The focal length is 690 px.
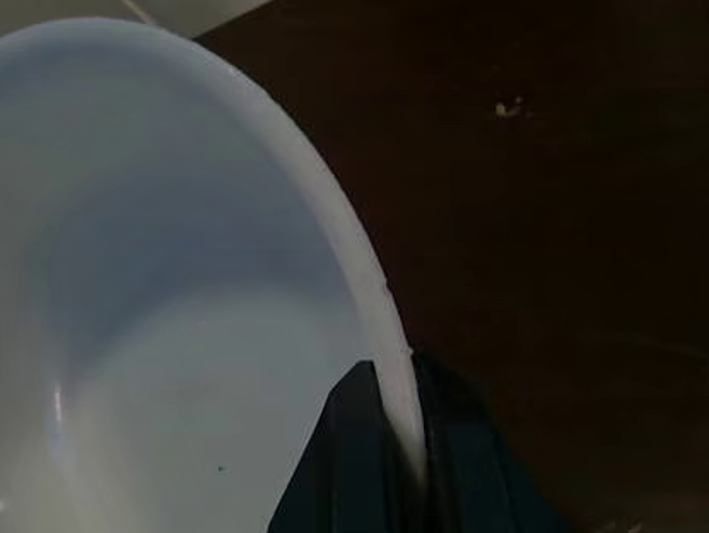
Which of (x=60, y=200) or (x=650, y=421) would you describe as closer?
(x=60, y=200)

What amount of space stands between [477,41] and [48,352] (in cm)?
31.7

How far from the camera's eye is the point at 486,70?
378mm

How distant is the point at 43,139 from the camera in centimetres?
13.4

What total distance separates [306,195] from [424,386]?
0.092 ft

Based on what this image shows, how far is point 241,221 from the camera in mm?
130

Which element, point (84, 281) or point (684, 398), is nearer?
point (84, 281)

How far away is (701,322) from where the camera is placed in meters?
0.23

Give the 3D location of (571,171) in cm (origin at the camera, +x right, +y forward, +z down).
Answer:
(9.1, 29.8, -4.0)

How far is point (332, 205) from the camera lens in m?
0.09

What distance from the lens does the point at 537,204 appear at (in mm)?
296

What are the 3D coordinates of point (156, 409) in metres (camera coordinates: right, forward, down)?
(-0.044, 0.149, 0.031)

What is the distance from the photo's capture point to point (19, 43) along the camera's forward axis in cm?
11.7

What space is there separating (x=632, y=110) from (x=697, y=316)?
0.11 m

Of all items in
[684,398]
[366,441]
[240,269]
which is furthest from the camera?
[684,398]

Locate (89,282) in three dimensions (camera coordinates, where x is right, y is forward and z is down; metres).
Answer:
(-0.060, 0.154, 0.004)

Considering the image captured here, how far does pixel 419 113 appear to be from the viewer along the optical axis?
1.276ft

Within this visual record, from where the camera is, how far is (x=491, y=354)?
262 mm

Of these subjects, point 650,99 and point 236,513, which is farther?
point 650,99

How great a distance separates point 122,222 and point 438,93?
0.28m

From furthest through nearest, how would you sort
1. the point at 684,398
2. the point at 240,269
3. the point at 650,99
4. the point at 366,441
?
the point at 650,99, the point at 684,398, the point at 240,269, the point at 366,441

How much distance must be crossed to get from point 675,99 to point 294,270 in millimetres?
229
